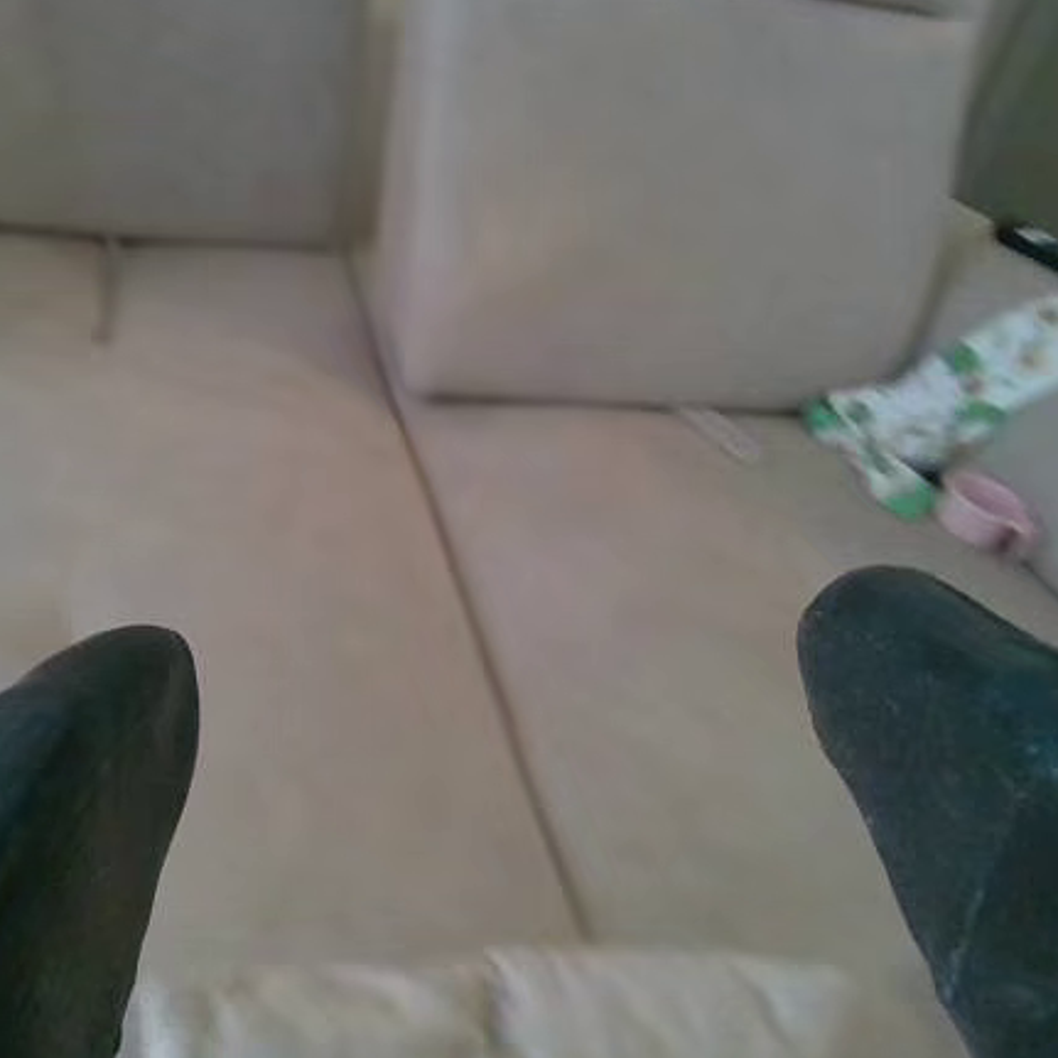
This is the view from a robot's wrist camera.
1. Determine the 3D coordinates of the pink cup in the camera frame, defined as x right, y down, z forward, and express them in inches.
21.1, -1.1, 36.0
